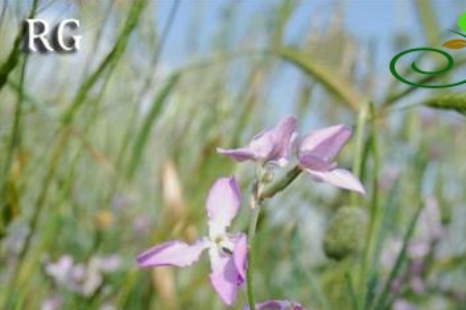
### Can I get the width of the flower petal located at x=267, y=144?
About 0.9 centimetres.

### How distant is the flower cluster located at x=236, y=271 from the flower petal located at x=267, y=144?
Looks like 3.2 centimetres.

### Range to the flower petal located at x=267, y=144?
About 44.8 centimetres from the camera.

